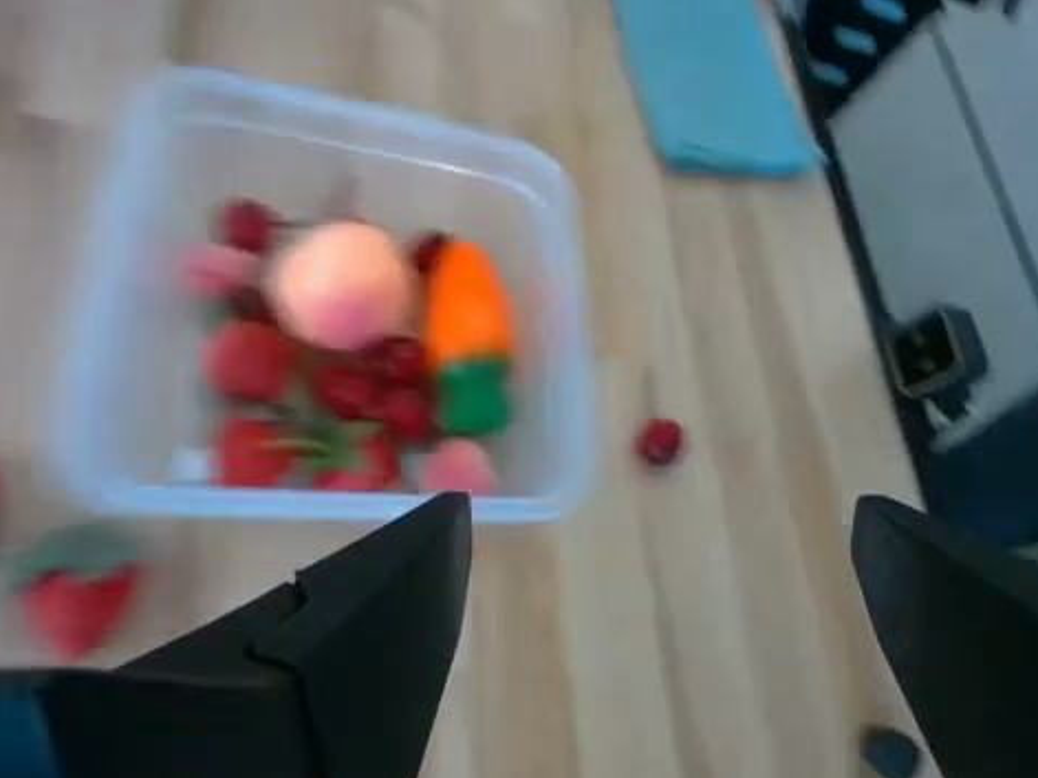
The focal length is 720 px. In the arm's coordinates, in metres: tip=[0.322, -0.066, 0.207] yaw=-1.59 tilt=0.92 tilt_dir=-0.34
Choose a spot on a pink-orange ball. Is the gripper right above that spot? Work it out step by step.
Pink-orange ball: at (342, 285)
Spot straight below the gripper: (428, 685)
Error right in the image ≈ -0.060 m
Error up in the image ≈ 0.139 m
Image right, in the arm's axes = (cos(yaw), sin(yaw)) = (cos(-1.59), sin(-1.59)) = (-0.019, -1.000)
Image up, in the arm's axes = (-sin(yaw), cos(yaw)) = (1.000, -0.019)
Move = error right × image right + error up × image up = -0.060 × (-0.019, -1.000) + 0.139 × (1.000, -0.019) = (0.140, 0.057) m
Goal = tip + move = (0.322, -0.066) + (0.140, 0.057) = (0.462, -0.009) m
Distance to move = √(0.140² + 0.057²) = 0.151 m
Lined up (within 0.02 m)? 0.151 ≥ 0.02, so no
